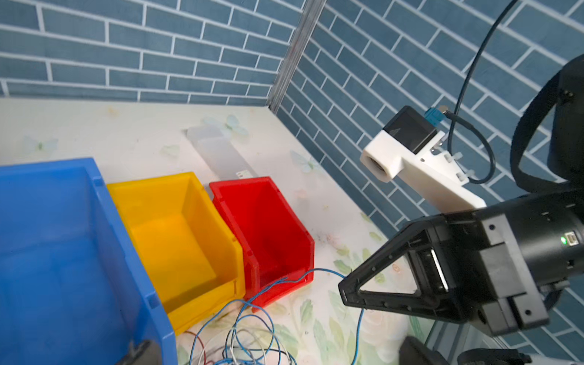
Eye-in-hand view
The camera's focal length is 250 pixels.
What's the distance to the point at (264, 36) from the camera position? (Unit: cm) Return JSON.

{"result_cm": 67.4}

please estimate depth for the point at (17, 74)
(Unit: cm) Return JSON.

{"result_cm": 40.8}

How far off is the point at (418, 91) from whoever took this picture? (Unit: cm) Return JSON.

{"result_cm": 58.3}

